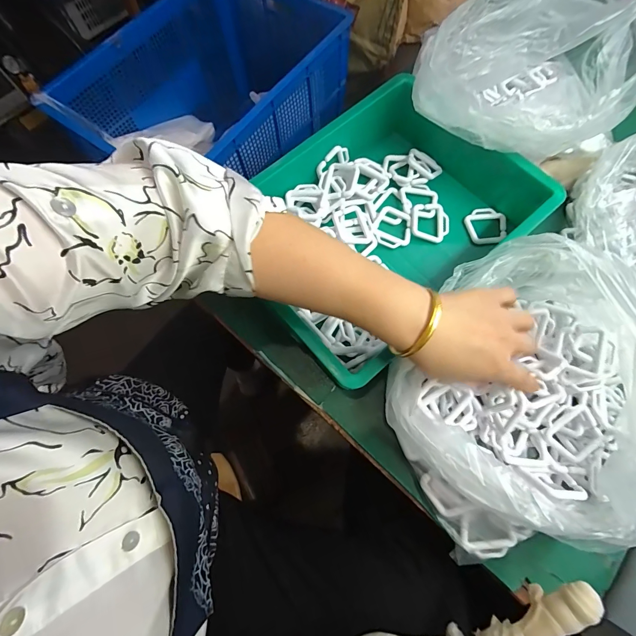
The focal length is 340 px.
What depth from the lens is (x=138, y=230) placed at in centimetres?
21.9

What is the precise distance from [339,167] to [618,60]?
368mm

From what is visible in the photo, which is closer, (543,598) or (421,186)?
(543,598)

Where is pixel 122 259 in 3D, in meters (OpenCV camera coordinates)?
(-0.125, -0.037, 0.216)

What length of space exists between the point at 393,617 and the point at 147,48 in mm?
1565

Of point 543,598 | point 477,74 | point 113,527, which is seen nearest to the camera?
point 113,527

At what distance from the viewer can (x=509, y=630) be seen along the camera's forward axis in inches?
10.48

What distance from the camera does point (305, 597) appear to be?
380 mm

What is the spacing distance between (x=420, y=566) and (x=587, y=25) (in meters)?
0.646

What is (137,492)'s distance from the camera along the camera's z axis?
0.240 m

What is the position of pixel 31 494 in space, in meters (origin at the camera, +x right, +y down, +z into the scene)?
(-0.164, 0.101, 0.194)

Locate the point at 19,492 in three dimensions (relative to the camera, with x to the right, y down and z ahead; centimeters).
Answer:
(-16.6, 9.7, 18.8)

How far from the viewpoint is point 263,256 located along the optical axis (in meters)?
0.253

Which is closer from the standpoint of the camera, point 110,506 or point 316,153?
point 110,506

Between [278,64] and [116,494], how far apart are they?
1518 mm

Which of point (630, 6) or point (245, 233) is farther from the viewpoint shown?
point (630, 6)

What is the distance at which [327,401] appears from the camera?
0.407 meters

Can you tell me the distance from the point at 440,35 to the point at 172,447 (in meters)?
0.556

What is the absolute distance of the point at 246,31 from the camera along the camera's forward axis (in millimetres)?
1232

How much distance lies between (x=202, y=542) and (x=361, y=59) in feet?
4.666

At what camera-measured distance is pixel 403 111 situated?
0.490m

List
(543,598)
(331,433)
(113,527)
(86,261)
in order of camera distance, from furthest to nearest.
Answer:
(331,433)
(543,598)
(113,527)
(86,261)

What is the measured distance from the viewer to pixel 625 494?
296mm
